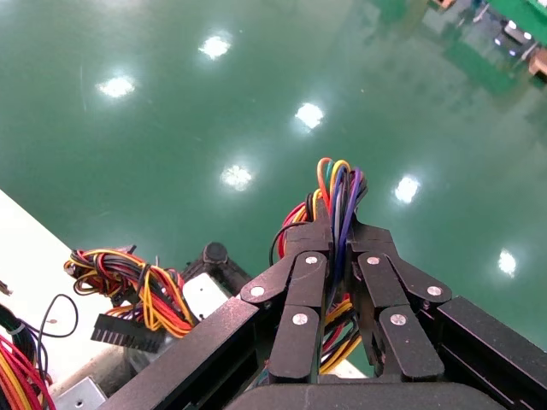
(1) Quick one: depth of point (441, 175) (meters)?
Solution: 2.44 meters
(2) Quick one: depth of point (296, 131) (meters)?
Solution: 2.19 meters
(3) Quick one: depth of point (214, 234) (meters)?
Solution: 1.60 meters
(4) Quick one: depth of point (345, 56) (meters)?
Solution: 2.95 meters
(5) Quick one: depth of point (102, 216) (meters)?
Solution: 1.49 meters
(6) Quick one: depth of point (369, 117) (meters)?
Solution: 2.56 meters
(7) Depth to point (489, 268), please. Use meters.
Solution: 2.04 meters
